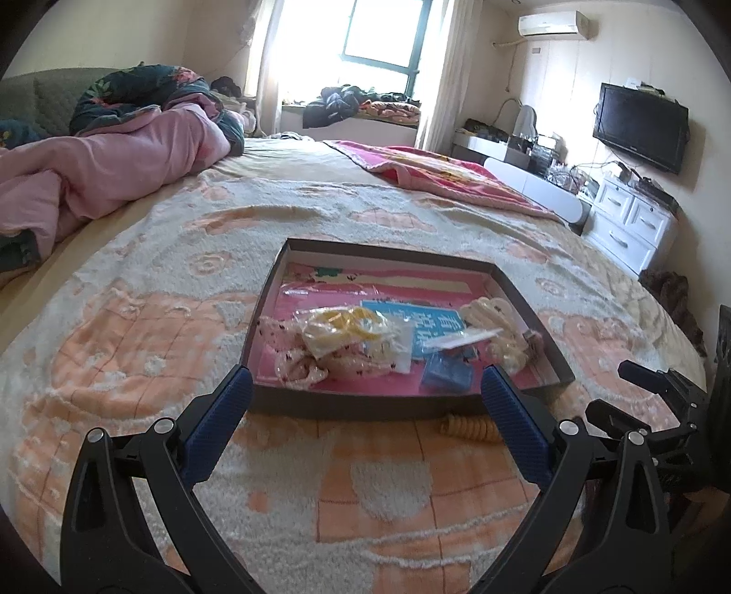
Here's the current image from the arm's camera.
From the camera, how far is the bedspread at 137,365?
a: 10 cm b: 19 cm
b
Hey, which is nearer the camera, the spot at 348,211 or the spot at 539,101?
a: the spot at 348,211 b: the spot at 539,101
a
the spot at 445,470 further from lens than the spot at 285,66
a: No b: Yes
a
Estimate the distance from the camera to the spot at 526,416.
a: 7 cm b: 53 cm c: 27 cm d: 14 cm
a
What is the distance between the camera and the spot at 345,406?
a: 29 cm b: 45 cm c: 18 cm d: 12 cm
c
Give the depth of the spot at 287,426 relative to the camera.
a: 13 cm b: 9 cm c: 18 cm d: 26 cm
c
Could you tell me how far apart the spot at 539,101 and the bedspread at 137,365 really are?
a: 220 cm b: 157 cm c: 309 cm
c
